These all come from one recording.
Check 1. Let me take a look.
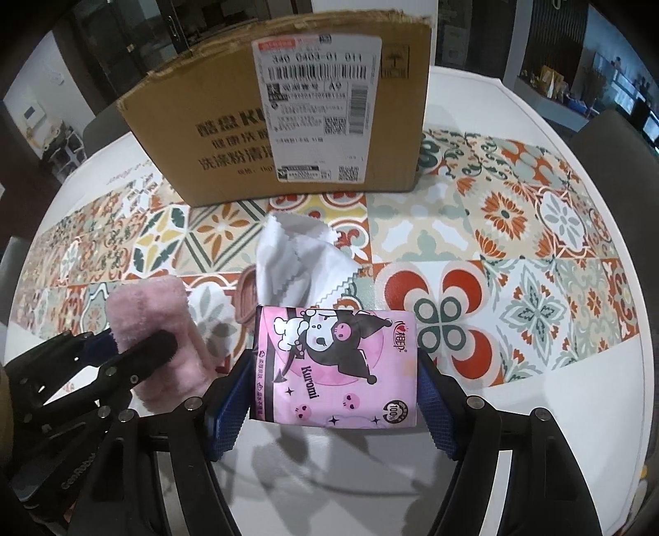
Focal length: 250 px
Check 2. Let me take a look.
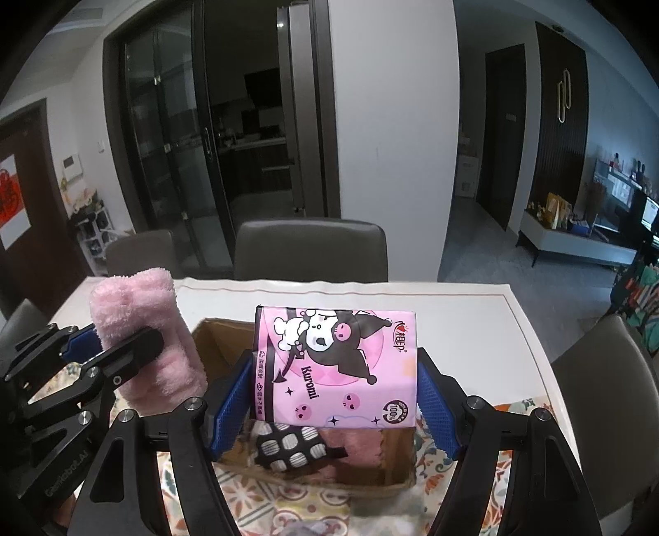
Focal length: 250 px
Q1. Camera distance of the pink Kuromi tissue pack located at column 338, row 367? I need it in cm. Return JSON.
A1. {"estimate_cm": 10.2}

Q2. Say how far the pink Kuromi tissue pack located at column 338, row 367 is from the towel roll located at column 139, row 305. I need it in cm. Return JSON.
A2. {"estimate_cm": 10.5}

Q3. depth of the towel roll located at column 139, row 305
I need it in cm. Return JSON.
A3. {"estimate_cm": 10.3}

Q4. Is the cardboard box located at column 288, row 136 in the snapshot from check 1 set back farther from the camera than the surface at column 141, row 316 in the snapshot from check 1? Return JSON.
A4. {"estimate": true}

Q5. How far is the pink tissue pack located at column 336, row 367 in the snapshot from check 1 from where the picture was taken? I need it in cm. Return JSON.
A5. {"estimate_cm": 9.6}

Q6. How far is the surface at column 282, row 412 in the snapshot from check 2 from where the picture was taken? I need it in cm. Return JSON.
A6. {"estimate_cm": 9.6}

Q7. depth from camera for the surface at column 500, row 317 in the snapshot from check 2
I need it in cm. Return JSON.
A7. {"estimate_cm": 43.6}

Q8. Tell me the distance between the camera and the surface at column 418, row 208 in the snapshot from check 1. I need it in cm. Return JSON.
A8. {"estimate_cm": 20.7}

